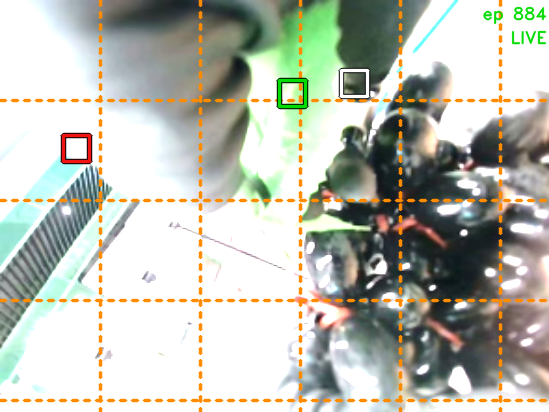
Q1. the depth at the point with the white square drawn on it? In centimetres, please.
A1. 9.1 cm

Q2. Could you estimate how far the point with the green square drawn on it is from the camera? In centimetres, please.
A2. 7.6 cm

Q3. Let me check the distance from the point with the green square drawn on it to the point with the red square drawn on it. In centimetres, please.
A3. 5.4 cm

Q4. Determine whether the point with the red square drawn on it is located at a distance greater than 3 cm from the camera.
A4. yes

